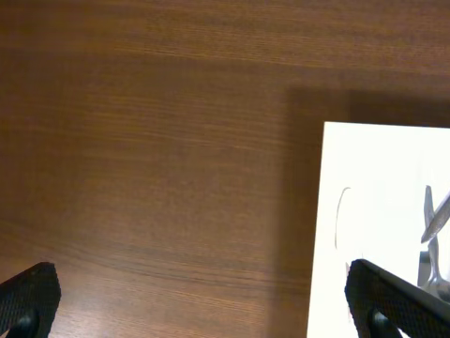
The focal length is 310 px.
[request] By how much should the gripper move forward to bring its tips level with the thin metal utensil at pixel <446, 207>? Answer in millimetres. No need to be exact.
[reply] around 204 mm
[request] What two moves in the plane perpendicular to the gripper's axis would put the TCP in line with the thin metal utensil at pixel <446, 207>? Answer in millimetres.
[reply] right 261 mm, down 108 mm
